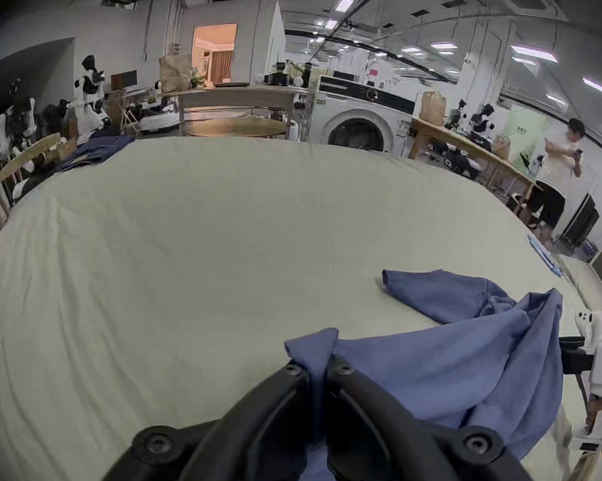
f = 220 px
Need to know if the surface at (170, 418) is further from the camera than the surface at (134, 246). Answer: No
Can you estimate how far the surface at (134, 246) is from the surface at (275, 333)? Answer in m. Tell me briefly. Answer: Somewhere around 0.240 m.
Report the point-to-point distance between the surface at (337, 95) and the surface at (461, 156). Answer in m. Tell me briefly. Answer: I'd say 3.498 m.
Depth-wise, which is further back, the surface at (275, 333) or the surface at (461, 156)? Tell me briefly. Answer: Probably the surface at (461, 156).
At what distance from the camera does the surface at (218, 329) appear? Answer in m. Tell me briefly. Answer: About 0.194 m from the camera.
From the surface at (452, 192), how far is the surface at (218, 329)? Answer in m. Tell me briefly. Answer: roughly 0.795 m
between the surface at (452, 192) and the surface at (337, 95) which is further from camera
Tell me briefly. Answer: It would be the surface at (337, 95).
